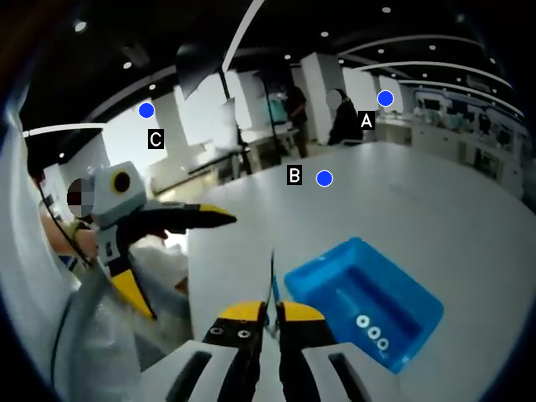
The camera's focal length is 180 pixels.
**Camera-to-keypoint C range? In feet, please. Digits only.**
8.9

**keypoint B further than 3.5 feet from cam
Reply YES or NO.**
NO

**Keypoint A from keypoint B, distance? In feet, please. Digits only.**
18.2

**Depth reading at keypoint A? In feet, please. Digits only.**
11.7

